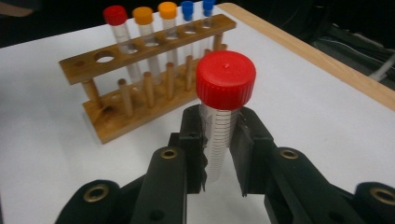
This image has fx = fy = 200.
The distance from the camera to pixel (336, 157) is 26.2 centimeters.
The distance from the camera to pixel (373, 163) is 25.9 centimeters.
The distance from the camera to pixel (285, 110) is 31.0 centimeters.
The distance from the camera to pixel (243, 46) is 42.2 centimeters.
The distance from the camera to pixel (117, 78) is 33.1 centimeters.
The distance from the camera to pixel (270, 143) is 7.5 centimeters.
